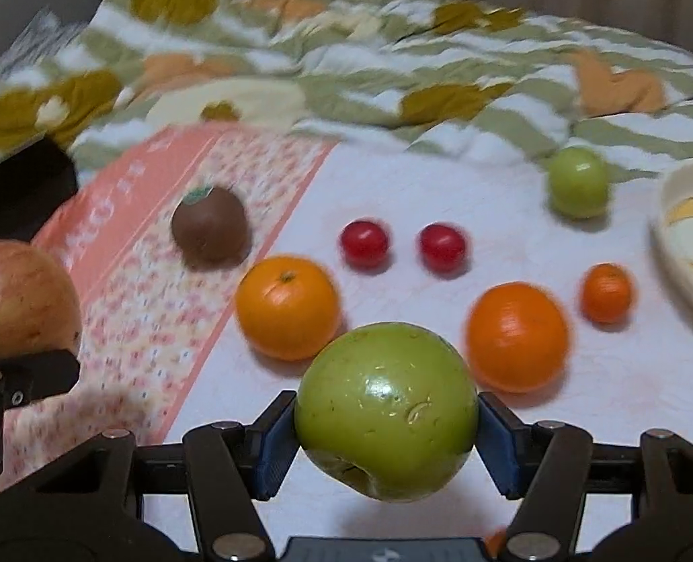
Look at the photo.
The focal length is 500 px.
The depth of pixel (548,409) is 24cm.
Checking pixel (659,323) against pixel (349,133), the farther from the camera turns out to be pixel (349,133).
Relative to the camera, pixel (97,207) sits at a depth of 38cm.
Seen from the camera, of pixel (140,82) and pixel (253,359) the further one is pixel (140,82).
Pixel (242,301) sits 27cm from the camera.
